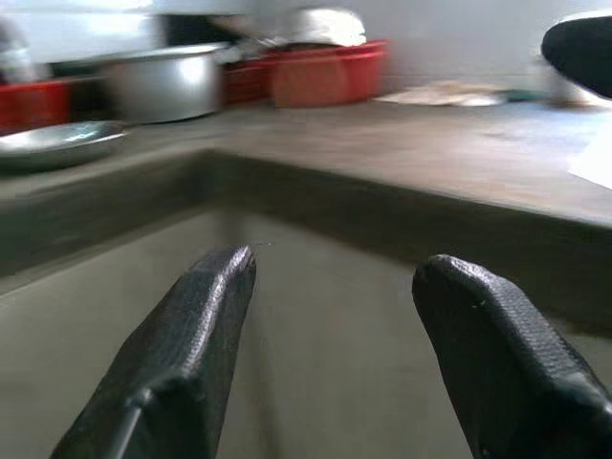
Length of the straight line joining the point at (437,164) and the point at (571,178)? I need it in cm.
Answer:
11.0
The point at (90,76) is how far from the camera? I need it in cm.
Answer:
80.7
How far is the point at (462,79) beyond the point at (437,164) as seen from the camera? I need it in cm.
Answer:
44.5
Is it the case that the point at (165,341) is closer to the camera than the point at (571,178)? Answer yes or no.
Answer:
yes
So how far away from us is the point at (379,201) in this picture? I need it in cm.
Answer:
35.5
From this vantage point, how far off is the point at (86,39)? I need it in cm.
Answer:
88.0
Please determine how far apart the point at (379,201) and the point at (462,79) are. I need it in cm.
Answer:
60.8
